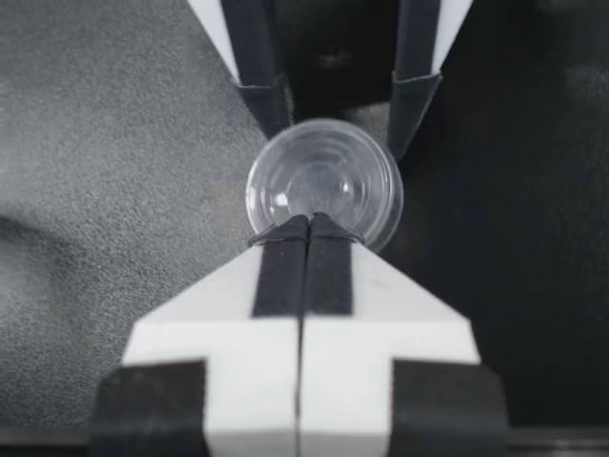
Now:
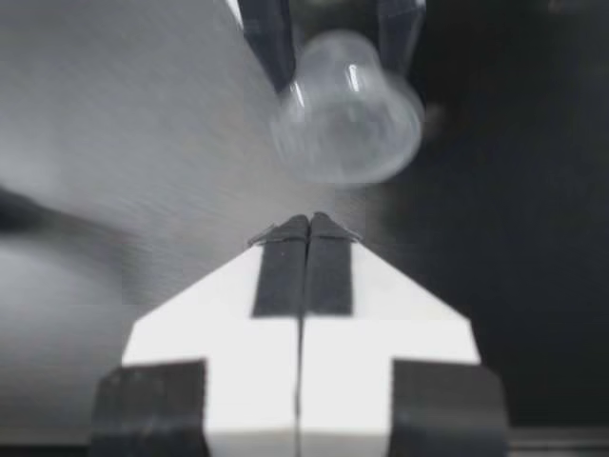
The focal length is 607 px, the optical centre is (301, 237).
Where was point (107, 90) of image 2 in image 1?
[56, 78]
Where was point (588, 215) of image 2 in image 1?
[595, 261]
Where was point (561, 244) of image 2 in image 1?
[563, 291]
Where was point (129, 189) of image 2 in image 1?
[75, 193]
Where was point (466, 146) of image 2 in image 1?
[461, 172]
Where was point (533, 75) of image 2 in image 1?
[541, 98]
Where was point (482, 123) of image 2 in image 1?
[481, 147]
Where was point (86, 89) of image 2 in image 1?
[33, 74]
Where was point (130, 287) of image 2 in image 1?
[70, 304]
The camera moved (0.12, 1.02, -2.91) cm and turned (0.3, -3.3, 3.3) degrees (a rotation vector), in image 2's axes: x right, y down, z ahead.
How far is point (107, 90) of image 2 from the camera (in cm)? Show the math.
Match in image 1: (56, 78)
Lens distortion: small
With the camera's turn undone = (56, 78) rotated by (-0.3, 3.3, -3.3) degrees = (88, 98)
Disparity in x = 88 - 107 = -19 px
Pixels from centre = 88 - 301 = -213 px
Depth = (focal length × move right - pixels from centre × move ahead) / disparity = (607 × 0.12 - (-213) × (-2.91)) / (-19) = (72.84 - 619.83) / (-19) = -546.99 / (-19) = 28.8 cm
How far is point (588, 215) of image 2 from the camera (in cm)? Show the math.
Match in image 1: (595, 261)
Lens distortion: small
With the camera's turn undone = (595, 261) rotated by (-0.3, 3.3, -3.3) degrees = (641, 246)
Disparity in x = 641 - 588 = 53 px
Pixels from centre = 641 - 301 = 340 px
Depth = (focal length × move right - pixels from centre × move ahead) / disparity = (607 × 0.12 - 340 × (-2.91)) / 53 = (72.84 - (-989.4)) / 53 = 1062.24 / 53 = 20.0 cm
